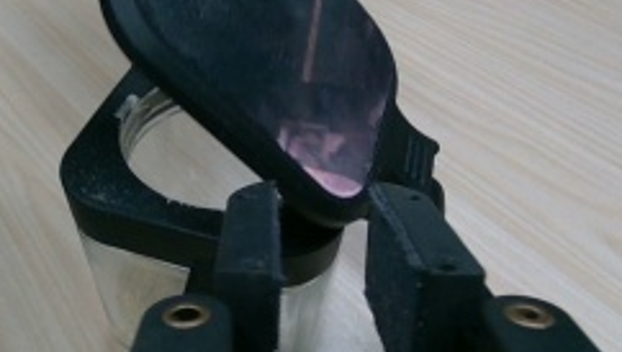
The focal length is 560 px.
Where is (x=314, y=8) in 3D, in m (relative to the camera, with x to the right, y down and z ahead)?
(0.001, -0.043, 0.147)

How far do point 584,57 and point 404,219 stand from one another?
0.311m

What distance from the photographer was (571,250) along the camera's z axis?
0.242m

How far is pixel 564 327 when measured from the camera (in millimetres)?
68

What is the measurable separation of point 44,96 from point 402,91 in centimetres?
18.7

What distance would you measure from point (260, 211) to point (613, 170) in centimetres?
24.5

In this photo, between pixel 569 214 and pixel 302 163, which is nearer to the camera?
pixel 302 163

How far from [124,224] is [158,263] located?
0.48 inches

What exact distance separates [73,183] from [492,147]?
0.697ft

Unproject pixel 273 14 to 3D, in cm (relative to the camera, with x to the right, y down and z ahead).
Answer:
(-0.9, -3.9, 13.6)

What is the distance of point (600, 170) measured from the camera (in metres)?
0.279

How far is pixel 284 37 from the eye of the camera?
0.136 meters

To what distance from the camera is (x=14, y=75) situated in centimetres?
28.4

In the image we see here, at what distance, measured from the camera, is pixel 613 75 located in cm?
33.8

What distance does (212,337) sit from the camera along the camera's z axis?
6.5 cm

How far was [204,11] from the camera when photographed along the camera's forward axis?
12.1cm

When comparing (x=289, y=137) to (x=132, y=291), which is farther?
(x=132, y=291)

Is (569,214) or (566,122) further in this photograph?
(566,122)

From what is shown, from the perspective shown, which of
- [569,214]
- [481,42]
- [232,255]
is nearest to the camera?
[232,255]

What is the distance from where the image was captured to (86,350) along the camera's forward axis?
187mm

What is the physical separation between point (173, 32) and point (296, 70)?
0.110 feet

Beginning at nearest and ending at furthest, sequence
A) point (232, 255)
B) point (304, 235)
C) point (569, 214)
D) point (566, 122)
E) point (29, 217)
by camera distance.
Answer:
point (232, 255), point (304, 235), point (29, 217), point (569, 214), point (566, 122)

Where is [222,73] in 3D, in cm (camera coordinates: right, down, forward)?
(-1.9, -2.2, 11.8)
